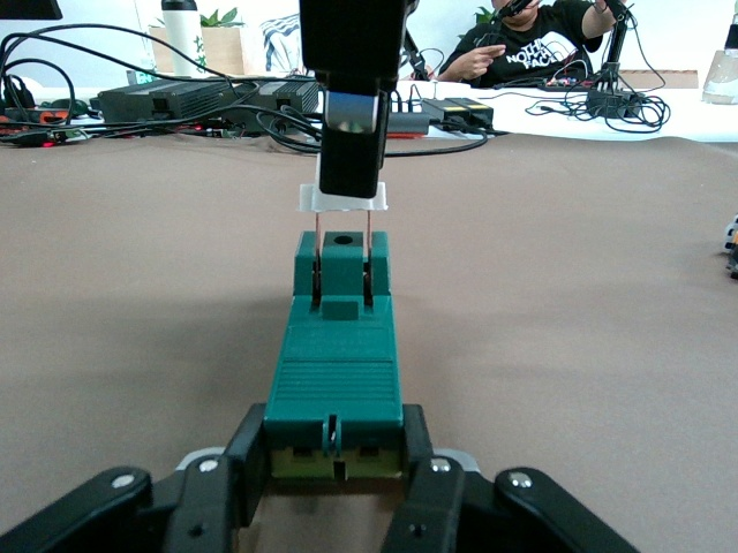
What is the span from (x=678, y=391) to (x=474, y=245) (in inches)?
6.17

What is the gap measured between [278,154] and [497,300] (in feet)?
1.230

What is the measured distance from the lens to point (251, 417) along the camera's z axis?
0.482 ft

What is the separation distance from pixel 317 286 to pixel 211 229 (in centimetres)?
18.2

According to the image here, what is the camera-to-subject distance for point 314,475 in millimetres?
147

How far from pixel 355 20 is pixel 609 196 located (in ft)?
1.122

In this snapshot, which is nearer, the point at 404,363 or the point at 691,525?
the point at 691,525

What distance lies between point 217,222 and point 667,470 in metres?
0.320

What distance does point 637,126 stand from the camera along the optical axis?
28.52 inches

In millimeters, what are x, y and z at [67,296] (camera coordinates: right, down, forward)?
(-177, 9, 257)

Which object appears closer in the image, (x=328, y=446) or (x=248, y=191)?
(x=328, y=446)

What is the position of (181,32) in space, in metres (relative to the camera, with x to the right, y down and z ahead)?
(-0.365, -0.476, 0.847)

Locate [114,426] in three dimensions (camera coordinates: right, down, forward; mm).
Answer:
(-100, 57, 173)

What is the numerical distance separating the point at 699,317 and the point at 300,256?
21.2cm

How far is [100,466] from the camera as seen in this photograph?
157 millimetres

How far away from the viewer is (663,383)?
19.2cm

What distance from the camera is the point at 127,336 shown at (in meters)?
0.223

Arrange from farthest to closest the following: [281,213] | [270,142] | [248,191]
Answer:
[270,142] → [248,191] → [281,213]

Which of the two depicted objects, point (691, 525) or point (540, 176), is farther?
point (540, 176)

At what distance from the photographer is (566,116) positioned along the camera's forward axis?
2.570 feet

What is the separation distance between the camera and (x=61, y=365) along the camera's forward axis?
0.204 m

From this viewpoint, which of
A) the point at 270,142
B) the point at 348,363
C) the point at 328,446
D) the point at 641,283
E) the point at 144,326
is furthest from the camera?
the point at 270,142

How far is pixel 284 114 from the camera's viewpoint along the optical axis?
57.7 cm
